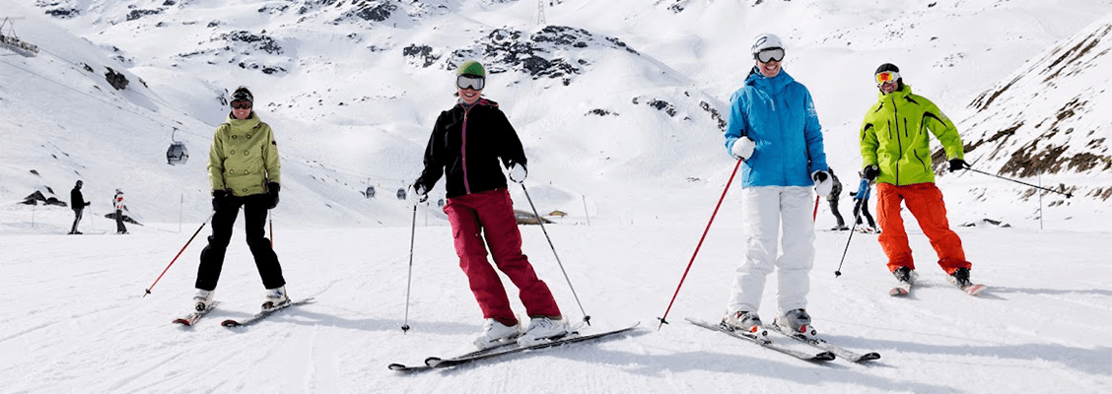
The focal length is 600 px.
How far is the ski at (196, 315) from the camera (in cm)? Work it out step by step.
Edge pixels: (172, 323), (220, 302)
Physical size: about 41.4 cm
Apparent size = sqrt((220 - 172)^2 + (323 - 302)^2) = 52 px
Depth = focal length * physical size / apparent size = 600 * 41.4 / 52 = 477.7 cm
